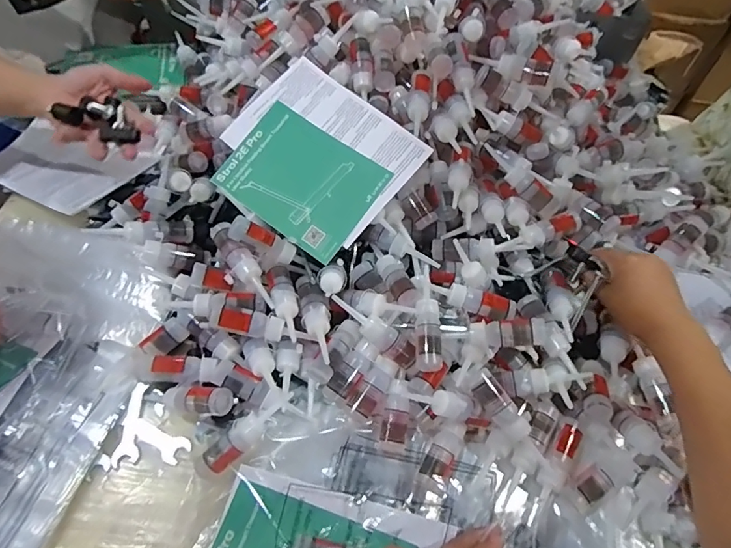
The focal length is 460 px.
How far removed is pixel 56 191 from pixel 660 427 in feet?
2.467

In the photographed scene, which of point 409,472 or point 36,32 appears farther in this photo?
point 36,32

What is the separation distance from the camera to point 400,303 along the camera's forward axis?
48.0cm

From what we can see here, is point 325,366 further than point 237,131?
No

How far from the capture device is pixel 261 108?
553 millimetres

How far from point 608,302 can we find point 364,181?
11.35 inches

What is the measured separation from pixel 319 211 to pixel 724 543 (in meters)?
0.433

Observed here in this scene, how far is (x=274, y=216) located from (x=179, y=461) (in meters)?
0.270

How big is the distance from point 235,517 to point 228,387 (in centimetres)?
11.7

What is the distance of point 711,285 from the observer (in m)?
0.555

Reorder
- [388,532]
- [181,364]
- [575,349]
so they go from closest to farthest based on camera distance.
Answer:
[388,532] → [181,364] → [575,349]

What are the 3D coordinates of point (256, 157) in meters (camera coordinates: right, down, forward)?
(-0.127, -0.136, 0.545)

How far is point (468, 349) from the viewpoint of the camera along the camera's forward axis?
1.536ft

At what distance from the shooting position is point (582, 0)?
702 millimetres

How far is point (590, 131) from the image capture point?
2.014ft

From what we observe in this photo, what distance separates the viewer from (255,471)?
1.432ft

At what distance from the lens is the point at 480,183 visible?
556 mm

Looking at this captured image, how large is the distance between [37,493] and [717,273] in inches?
30.39

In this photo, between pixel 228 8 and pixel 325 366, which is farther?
pixel 228 8

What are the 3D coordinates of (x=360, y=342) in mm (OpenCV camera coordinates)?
(-5, 71, 482)

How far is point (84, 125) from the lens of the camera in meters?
0.510

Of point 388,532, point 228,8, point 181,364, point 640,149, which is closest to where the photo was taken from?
point 388,532

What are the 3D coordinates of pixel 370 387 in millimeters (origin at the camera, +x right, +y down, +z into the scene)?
(5, 114, 467)
